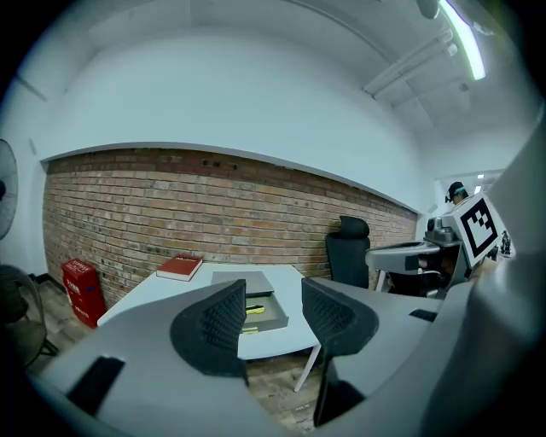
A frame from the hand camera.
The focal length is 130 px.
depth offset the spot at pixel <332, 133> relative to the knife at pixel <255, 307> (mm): 425
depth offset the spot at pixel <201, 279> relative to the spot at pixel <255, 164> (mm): -270
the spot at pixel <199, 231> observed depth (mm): 693
